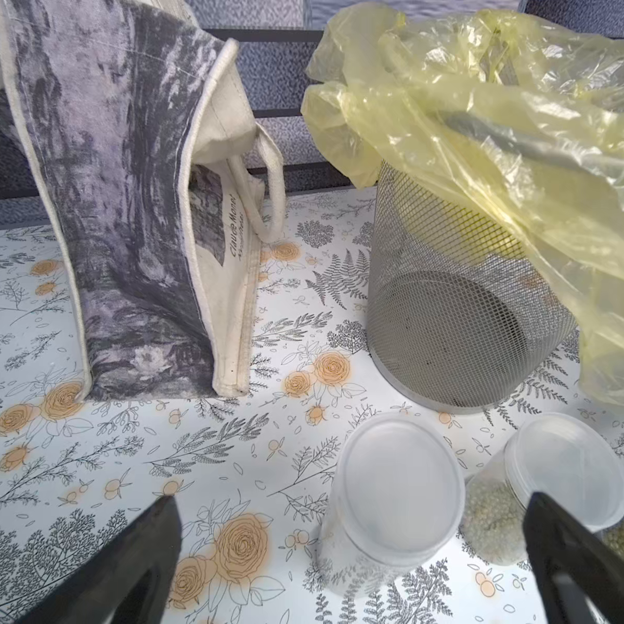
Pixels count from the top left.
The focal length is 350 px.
(1) The cream tote @ (x=124, y=188), relative to the gripper: left side or right side?
Solution: left
(2) Camera-to-cream tote @ (x=124, y=188) range? Use m.
Solution: ~0.266 m
(3) Looking at the wrist camera feed, what's the up/down separation between the cream tote @ (x=124, y=188) and the gripper's pointing line? Use m.
Solution: 0.045 m up
